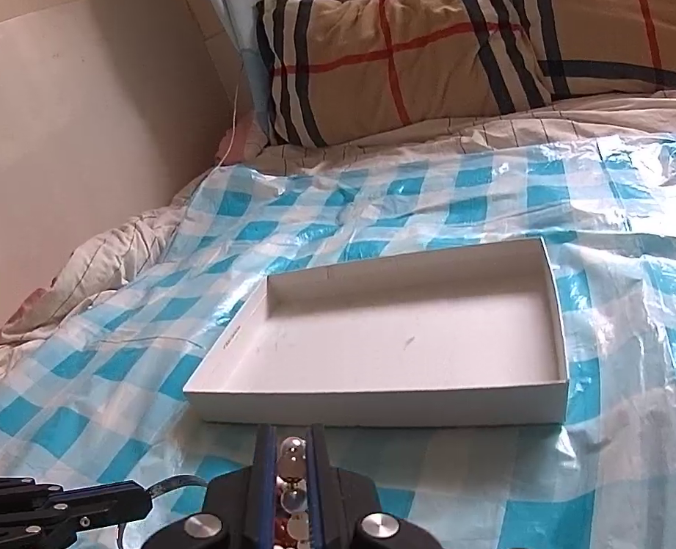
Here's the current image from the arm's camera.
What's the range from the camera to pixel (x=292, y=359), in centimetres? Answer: It's 40.2cm away.
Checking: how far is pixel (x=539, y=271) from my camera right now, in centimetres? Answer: The depth is 37.9cm.
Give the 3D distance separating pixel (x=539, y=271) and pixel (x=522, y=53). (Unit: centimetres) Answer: About 63.5cm apart.
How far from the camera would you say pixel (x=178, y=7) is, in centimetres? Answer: Approximately 116.2cm.
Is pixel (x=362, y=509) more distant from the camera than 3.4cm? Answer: yep
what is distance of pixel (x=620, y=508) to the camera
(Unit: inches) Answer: It's 6.8in away.
